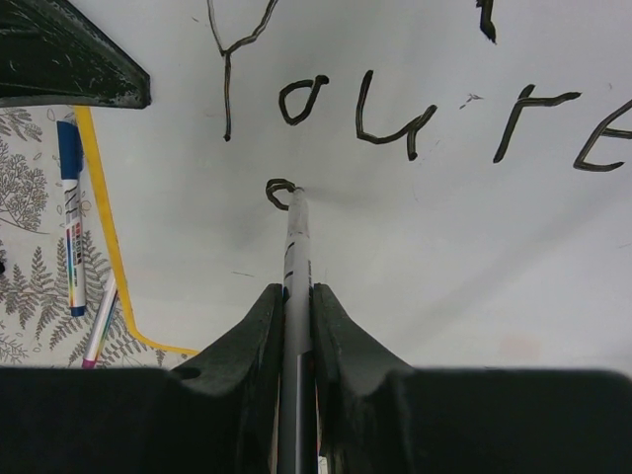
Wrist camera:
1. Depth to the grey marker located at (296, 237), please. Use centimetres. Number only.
15.8
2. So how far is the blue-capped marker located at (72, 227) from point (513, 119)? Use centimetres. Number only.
28.9
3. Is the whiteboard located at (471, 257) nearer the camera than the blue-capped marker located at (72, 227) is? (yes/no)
Yes
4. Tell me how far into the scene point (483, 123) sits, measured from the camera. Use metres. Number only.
0.156
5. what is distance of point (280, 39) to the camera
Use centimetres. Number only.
13.5
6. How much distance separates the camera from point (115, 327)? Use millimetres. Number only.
314
